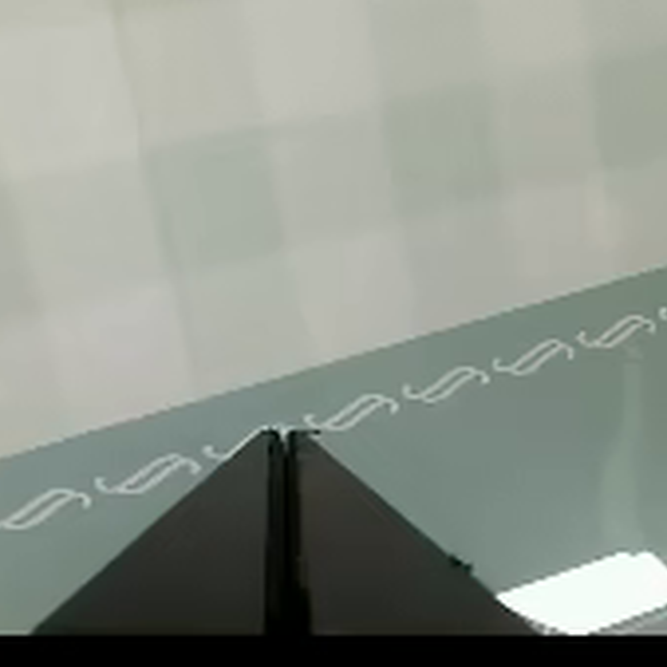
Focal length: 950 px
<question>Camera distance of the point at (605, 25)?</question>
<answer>around 13.0in</answer>
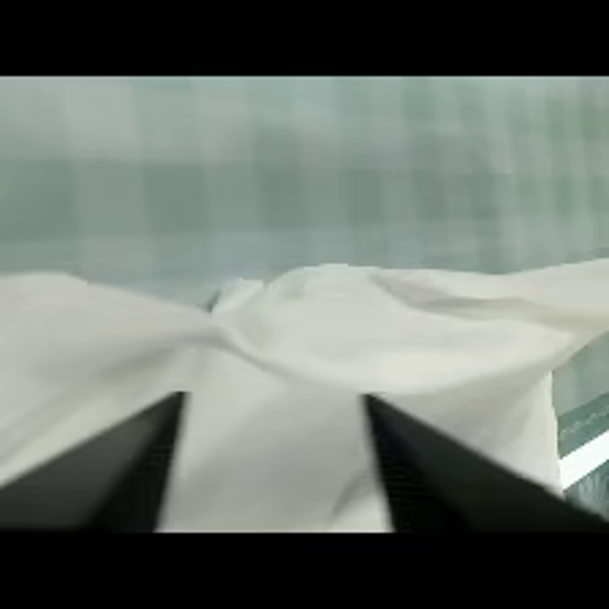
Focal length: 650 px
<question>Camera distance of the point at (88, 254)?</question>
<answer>around 12.4in</answer>
